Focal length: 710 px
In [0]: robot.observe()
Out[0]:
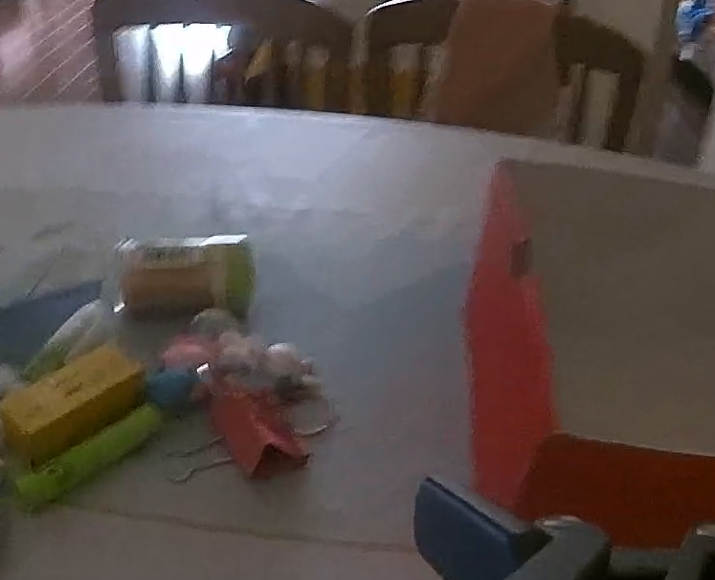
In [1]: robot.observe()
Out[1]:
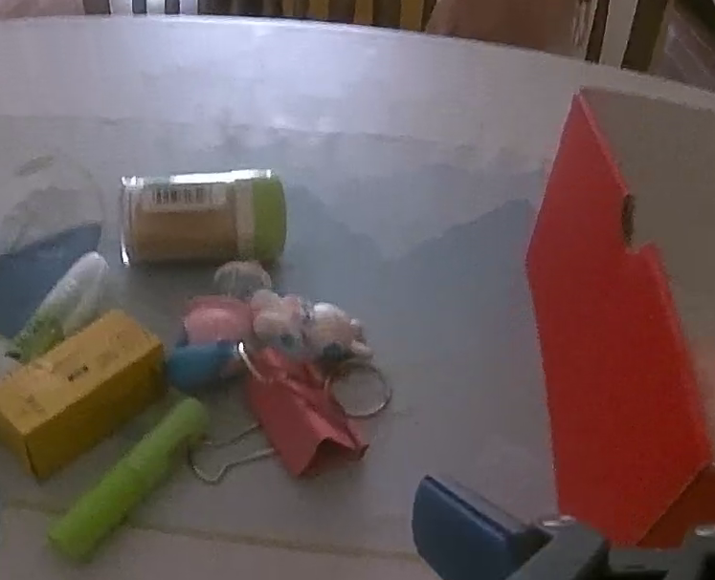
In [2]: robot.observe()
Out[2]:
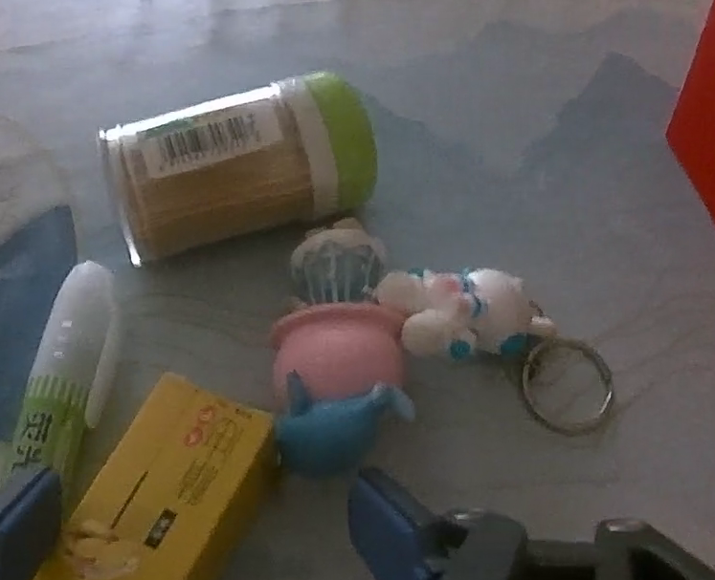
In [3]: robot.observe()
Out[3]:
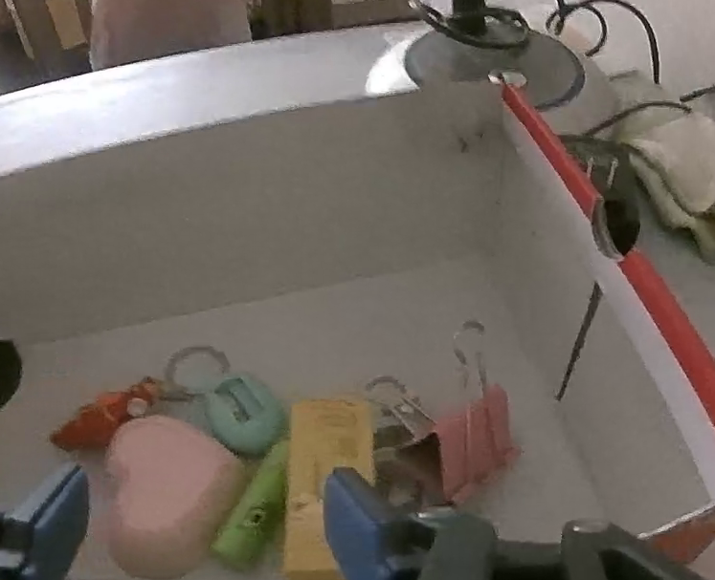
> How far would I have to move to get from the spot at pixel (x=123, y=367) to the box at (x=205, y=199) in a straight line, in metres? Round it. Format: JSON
{"answer_m": 0.09}
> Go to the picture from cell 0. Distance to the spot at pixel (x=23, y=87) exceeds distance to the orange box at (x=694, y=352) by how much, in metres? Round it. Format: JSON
{"answer_m": 2.37}
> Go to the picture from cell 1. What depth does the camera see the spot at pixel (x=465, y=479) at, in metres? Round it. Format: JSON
{"answer_m": 0.28}
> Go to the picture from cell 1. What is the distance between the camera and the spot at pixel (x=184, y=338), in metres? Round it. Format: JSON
{"answer_m": 0.29}
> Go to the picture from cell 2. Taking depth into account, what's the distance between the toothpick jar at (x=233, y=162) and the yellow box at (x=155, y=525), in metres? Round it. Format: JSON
{"answer_m": 0.10}
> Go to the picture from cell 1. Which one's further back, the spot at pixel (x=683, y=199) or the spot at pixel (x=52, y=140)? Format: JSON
{"answer": "spot at pixel (x=52, y=140)"}
